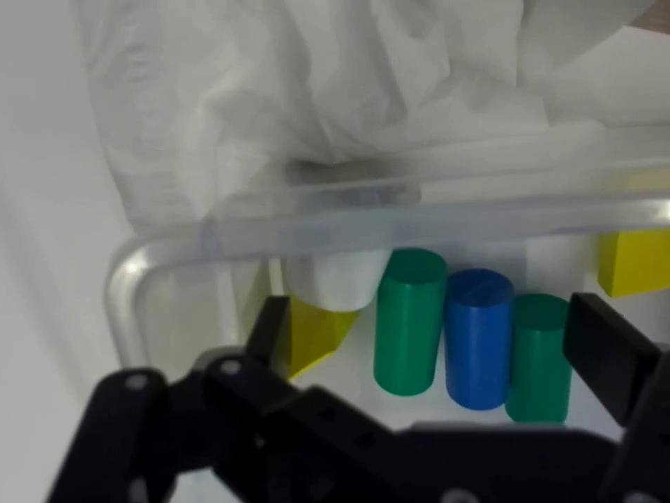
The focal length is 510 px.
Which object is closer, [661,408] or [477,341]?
[661,408]

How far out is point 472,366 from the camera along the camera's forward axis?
228mm

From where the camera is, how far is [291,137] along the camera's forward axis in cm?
19.9

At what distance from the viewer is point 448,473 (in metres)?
0.075

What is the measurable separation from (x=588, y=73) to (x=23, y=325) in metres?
0.272

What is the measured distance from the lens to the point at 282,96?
0.190 m

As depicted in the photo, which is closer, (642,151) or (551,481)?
(551,481)

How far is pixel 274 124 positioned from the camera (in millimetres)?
196

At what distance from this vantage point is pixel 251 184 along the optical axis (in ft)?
0.683

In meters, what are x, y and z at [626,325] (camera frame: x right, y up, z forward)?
(0.077, -0.020, 0.136)

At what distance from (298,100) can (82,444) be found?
0.140 m

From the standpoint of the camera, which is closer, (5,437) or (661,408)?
(661,408)

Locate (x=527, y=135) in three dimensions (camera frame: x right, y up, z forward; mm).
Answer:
(76, 46, 205)

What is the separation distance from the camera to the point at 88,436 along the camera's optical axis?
8.9 cm

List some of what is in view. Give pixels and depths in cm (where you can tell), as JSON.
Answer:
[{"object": "container", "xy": [541, 219]}, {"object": "cylinders", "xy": [410, 332], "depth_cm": 21.5}]

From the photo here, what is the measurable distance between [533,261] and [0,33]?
0.762ft

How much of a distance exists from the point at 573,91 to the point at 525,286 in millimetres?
88

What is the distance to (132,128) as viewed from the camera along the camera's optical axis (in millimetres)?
197
